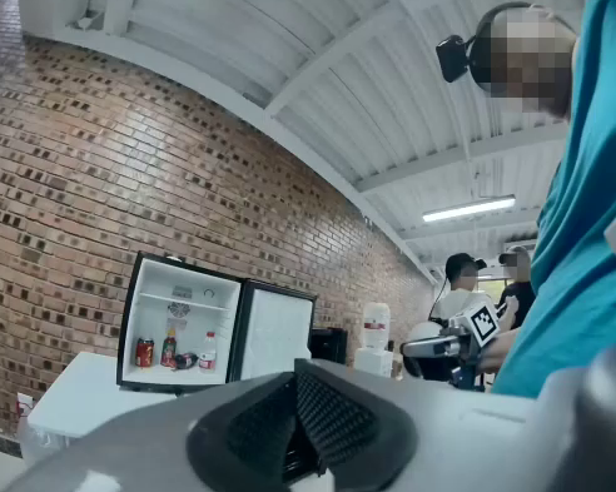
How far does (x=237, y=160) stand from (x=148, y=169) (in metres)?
0.567

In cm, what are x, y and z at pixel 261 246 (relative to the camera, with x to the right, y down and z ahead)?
(-30.7, -0.3, 121.7)

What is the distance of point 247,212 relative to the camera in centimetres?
118.4

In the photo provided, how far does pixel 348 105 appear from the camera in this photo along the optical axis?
1.531m

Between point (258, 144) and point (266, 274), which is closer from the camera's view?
point (266, 274)

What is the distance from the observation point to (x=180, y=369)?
0.541 meters

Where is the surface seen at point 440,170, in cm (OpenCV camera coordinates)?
(142.3, -83.4, 182.3)

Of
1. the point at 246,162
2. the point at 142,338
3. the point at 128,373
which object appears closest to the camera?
the point at 128,373

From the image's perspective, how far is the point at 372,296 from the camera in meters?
2.215

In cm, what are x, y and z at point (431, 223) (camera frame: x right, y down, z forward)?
(219.1, -44.1, 313.2)

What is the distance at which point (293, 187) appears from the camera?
5.032 ft

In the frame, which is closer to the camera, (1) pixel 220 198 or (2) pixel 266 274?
(1) pixel 220 198

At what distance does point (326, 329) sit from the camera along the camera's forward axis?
105.4 centimetres

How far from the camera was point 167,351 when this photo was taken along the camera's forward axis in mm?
551

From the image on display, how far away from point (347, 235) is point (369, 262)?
53.5 centimetres

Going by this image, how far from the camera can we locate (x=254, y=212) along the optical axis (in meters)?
1.226

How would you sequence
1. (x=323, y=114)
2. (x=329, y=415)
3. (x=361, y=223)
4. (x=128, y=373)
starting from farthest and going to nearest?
(x=361, y=223) > (x=323, y=114) > (x=128, y=373) > (x=329, y=415)

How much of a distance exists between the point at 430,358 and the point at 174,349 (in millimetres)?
840

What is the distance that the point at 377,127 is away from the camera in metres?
1.693

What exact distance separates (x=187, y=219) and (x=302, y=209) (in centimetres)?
90.2

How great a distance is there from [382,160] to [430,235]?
186.0 cm

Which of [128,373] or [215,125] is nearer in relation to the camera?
[128,373]

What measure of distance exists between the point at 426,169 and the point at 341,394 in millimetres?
2379
